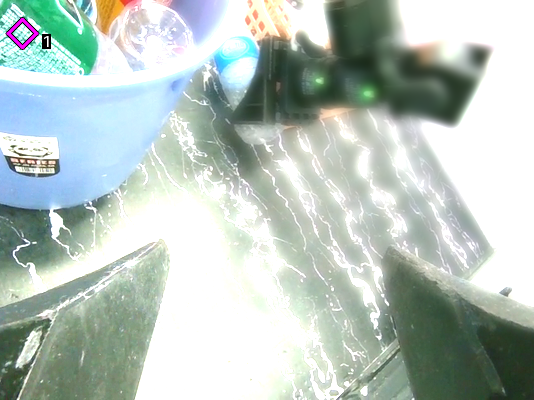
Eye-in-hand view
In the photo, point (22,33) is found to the left of the gripper.
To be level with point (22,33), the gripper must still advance 6.7 cm.
